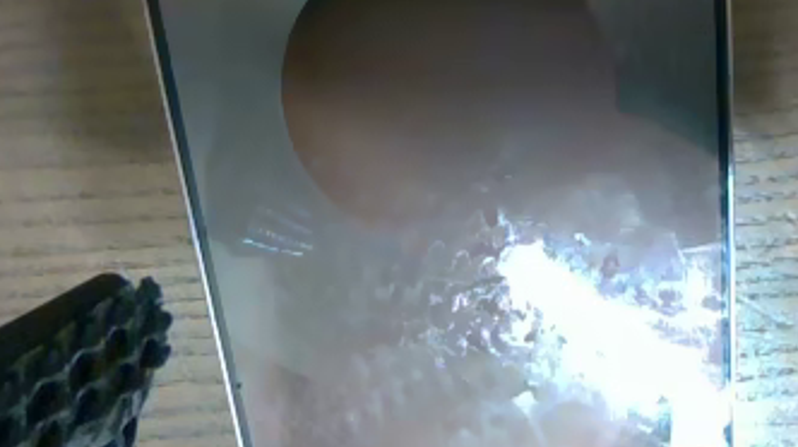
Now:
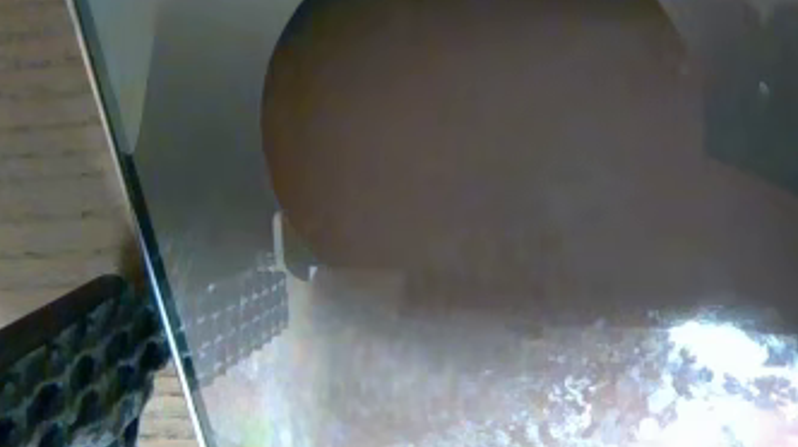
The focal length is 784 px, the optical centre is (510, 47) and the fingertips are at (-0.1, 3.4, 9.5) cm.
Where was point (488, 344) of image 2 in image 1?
[452, 261]
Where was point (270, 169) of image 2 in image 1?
[288, 126]
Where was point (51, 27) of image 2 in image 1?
[118, 9]
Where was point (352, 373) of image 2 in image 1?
[344, 287]
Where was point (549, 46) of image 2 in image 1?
[504, 27]
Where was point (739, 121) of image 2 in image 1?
[641, 82]
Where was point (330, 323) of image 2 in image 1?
[331, 247]
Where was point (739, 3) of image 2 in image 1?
out of view
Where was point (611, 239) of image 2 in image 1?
[552, 178]
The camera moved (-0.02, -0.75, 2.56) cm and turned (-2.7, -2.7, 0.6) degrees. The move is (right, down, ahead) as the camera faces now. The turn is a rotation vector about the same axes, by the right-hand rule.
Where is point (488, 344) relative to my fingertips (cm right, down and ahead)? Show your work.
In image 1: (452, 261)
Lens distortion: small
Corrected for the turn = (452, 261) rotated by (2.7, 2.7, -0.6) degrees = (492, 222)
Disparity in y = 222 - 344 = -122 px
Pixels from centre = 222 - 47 = 175 px
Depth = (focal length * move down - pixels from centre * move ahead) / disparity = (784 * (-0.75) - 175 * 2.56) / (-122) = (-588 - 448) / (-122) = -1036 / (-122) = 8.5 cm
Right of the camera = (x - centre x) * depth / focal length = (488 - 510) * 8.5 / 784 = -0.2 cm
Down from the camera = (y - centre y) * depth / focal length = (344 - 47) * 8.5 / 784 = 3.2 cm
From the fingertips = (right, down, depth) - fingertips = (-0.2, 3.2, 8.5) - (-0.1, 3.4, 9.5) = (-0.1, -0.2, -1.0) cm
Would the fingertips close on that exact spot? yes
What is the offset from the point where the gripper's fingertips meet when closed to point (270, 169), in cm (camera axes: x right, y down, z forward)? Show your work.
In image 1: (288, 126)
Lens distortion: small
Corrected for the turn = (288, 126) rotated by (2.7, 2.7, -0.6) degrees = (329, 90)
Disparity in y = 90 - 169 = -79 px
Pixels from centre = 90 - 47 = 43 px
Depth = (focal length * move down - pixels from centre * move ahead) / disparity = (784 * (-0.75) - 43 * 2.56) / (-79) = (-588 - 110.08) / (-79) = -698.08 / (-79) = 8.8 cm
Right of the camera = (x - centre x) * depth / focal length = (270 - 510) * 8.8 / 784 = -2.7 cm
Down from the camera = (y - centre y) * depth / focal length = (169 - 47) * 8.8 / 784 = 1.4 cm
From the fingertips = (right, down, depth) - fingertips = (-2.7, 1.4, 8.8) - (-0.1, 3.4, 9.5) = (-2.6, -2.0, -0.7) cm
Would the fingertips close on that exact spot? no
